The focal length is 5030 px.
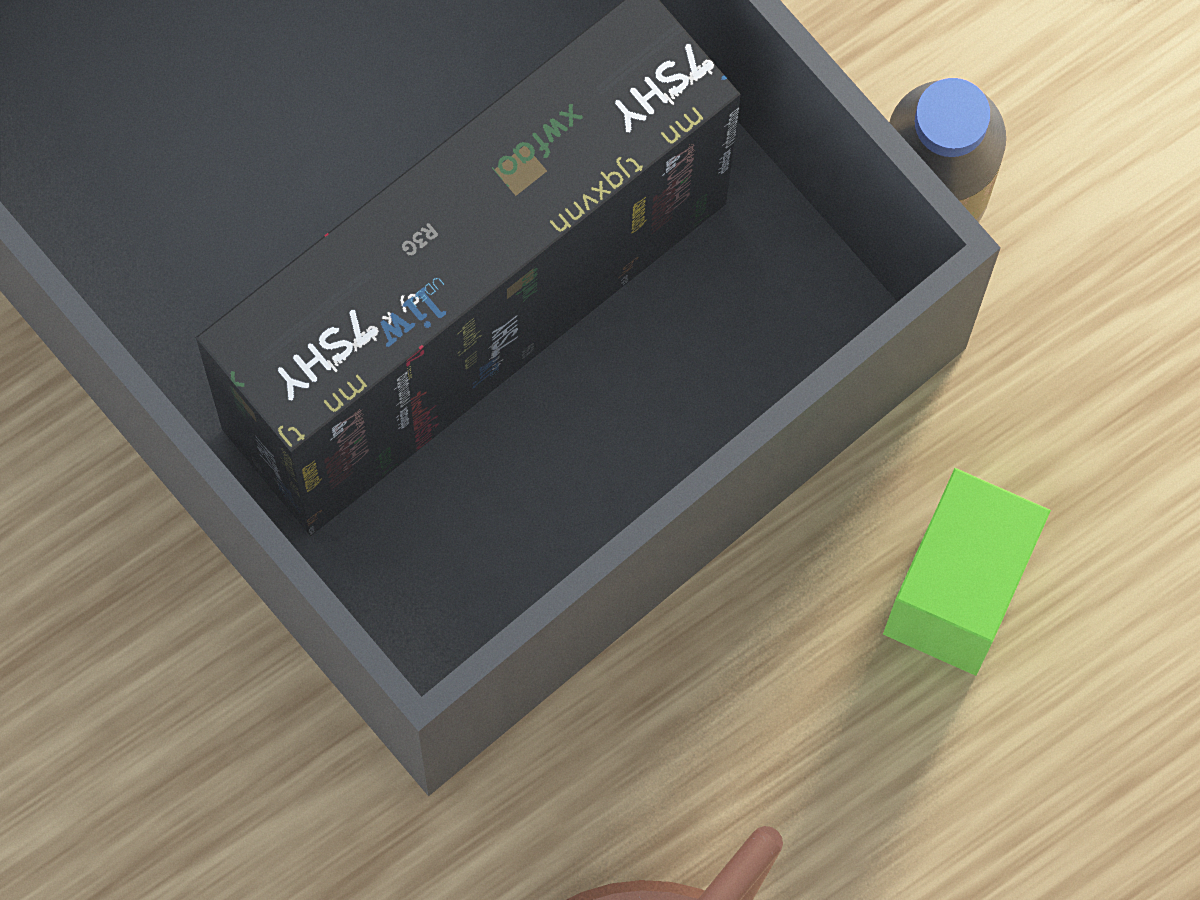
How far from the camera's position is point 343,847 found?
2.11 m

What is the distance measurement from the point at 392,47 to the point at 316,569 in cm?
23.2

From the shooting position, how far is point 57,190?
216.5 cm

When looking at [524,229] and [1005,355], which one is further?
[1005,355]

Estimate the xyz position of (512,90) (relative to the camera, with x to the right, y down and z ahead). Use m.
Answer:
(-0.035, -0.143, 2.002)

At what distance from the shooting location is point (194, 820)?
6.922 feet

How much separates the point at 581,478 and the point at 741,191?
14.4cm

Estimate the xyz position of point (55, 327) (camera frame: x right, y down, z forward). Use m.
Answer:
(-0.222, -0.050, 2.056)

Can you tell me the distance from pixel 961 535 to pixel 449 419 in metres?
0.23

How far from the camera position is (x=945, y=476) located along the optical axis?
2145 mm

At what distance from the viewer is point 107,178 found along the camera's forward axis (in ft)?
7.11

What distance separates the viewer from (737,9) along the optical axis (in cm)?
203.9

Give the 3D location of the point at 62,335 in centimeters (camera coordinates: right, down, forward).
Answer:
(-21.9, -4.7, 205.4)

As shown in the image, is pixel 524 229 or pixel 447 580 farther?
pixel 447 580

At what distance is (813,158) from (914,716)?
0.24 meters

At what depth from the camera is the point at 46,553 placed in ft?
7.00

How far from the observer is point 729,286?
2.16m

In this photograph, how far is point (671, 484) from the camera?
2140 millimetres

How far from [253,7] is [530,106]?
22.7 centimetres

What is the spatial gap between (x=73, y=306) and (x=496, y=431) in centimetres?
23.5
